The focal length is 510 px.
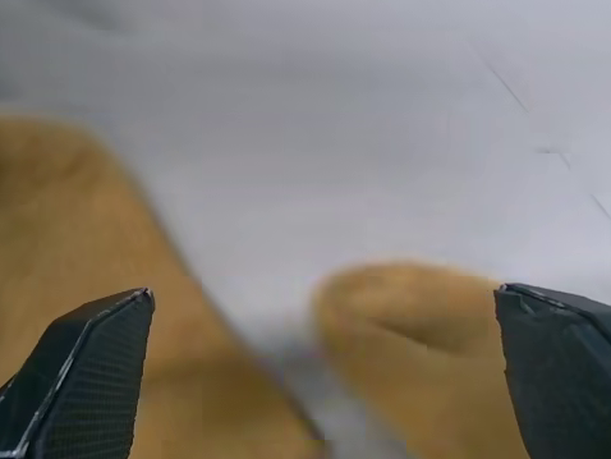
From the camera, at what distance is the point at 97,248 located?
0.159m

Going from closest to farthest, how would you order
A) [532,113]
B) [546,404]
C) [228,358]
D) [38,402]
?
1. [38,402]
2. [546,404]
3. [228,358]
4. [532,113]

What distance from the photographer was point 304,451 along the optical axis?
0.459ft

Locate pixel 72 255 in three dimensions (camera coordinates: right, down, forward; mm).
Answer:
(-73, 8, 153)

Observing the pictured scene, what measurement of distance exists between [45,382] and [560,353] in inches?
2.94

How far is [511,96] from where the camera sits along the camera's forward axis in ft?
0.907

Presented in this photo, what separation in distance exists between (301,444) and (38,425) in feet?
0.319

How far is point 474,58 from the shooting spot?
11.48 inches

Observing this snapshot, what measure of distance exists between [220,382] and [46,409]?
0.091m

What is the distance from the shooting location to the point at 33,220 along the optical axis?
156mm

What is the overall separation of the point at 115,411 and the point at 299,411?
77 millimetres

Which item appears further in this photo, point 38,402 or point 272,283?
point 272,283

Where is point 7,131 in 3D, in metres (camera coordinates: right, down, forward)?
(-0.102, -0.034, 0.167)

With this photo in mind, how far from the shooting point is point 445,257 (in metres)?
0.193

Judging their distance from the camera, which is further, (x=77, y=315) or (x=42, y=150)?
(x=42, y=150)

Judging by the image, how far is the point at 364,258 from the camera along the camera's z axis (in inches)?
7.27

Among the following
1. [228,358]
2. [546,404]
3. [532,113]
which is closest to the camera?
[546,404]

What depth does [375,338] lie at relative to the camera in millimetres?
164

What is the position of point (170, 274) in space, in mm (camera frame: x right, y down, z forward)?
(-44, 15, 164)

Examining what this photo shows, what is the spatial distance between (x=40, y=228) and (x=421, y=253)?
0.133 meters

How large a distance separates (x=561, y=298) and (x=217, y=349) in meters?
0.100

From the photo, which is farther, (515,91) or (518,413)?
(515,91)

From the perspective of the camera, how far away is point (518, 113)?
0.268 m
